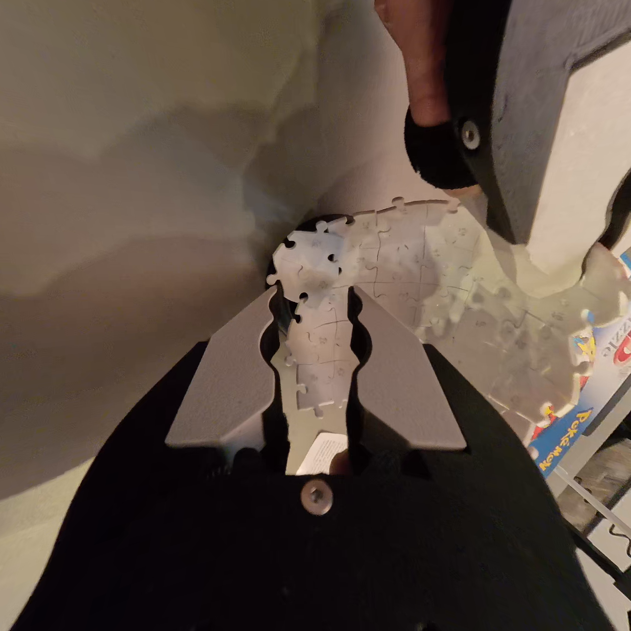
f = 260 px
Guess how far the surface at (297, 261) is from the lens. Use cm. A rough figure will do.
Maybe 14 centimeters.
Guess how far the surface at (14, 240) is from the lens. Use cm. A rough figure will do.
Maybe 12 centimeters.
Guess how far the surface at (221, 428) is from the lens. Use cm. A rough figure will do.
Maybe 7 centimeters.
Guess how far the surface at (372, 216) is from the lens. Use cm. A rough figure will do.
Maybe 13 centimeters.
